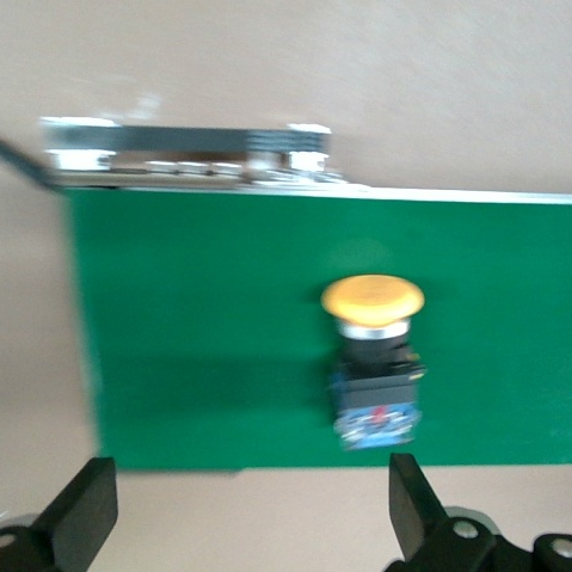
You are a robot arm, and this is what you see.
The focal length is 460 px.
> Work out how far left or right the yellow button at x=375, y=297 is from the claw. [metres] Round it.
right by 0.05
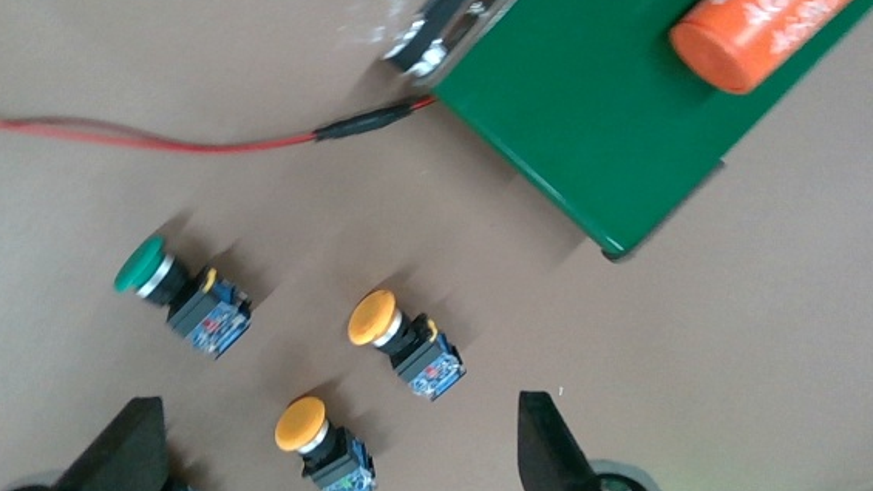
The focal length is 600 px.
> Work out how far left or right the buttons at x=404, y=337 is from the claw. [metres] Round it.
right by 0.02
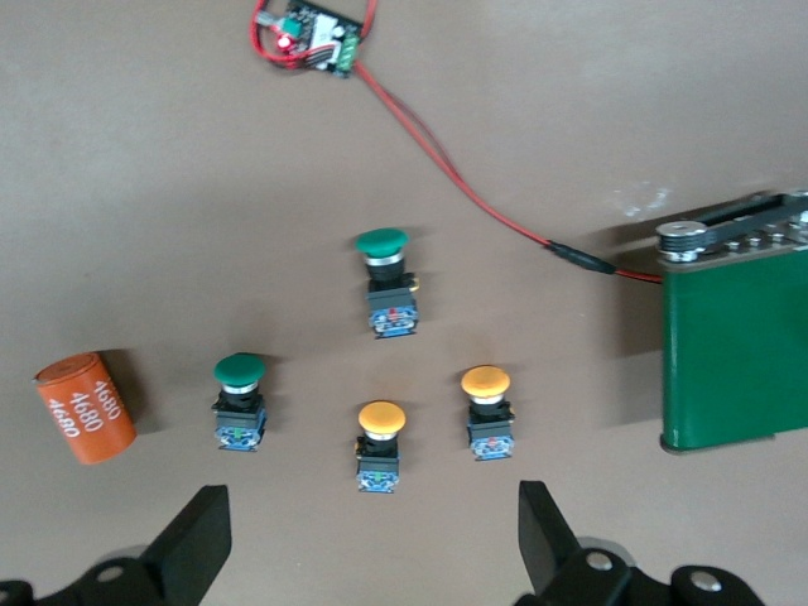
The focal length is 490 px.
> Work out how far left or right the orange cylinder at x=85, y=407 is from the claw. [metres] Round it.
left by 0.24
